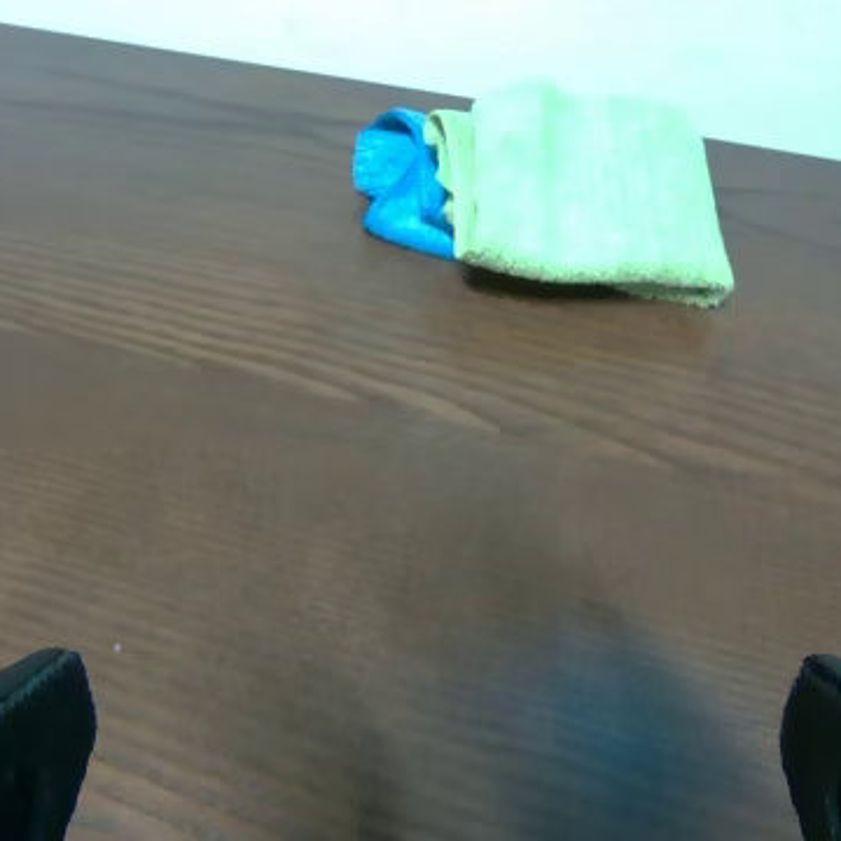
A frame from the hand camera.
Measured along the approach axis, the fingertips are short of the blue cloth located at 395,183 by 36.8 cm.
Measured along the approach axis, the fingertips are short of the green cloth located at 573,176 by 32.6 cm.
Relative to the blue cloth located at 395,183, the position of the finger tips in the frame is lower.
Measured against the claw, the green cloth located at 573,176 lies right.
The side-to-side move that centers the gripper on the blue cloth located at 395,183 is 2.0 cm left.
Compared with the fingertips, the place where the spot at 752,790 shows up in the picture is lower.
